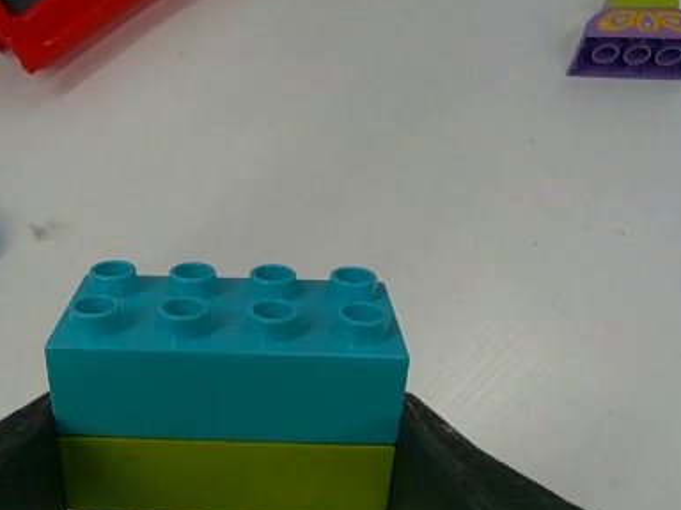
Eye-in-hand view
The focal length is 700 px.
Relative to the camera, the spot at (156,48) sits at a depth of 43 cm.
Looking at the spot at (623,128) and the spot at (117,353), the one further back is the spot at (623,128).
Measured from the camera, the farther of the spot at (680,66) and the spot at (485,470) is the spot at (680,66).
The z-distance from the camera to the spot at (55,16) is 40 cm.
In the real scene, the spot at (156,48) and the spot at (485,470) are separated by 39 cm, point to point.
The spot at (387,222) has a depth from the camera of 37 cm.
